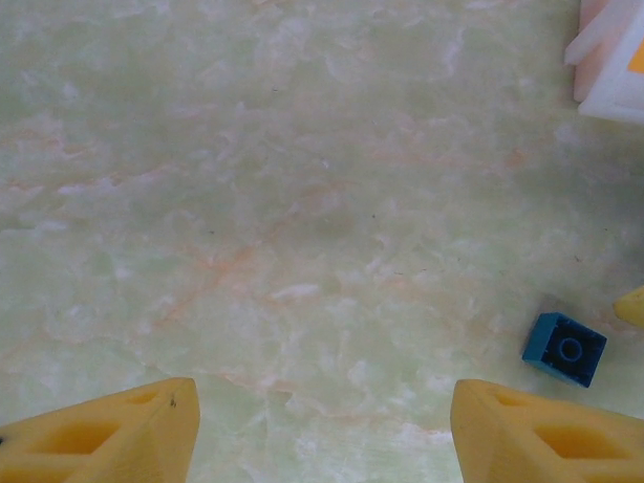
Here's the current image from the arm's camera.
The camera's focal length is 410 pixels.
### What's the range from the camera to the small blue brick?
0.243 metres

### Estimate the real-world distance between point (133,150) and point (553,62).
0.303 metres

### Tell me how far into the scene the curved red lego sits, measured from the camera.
not found

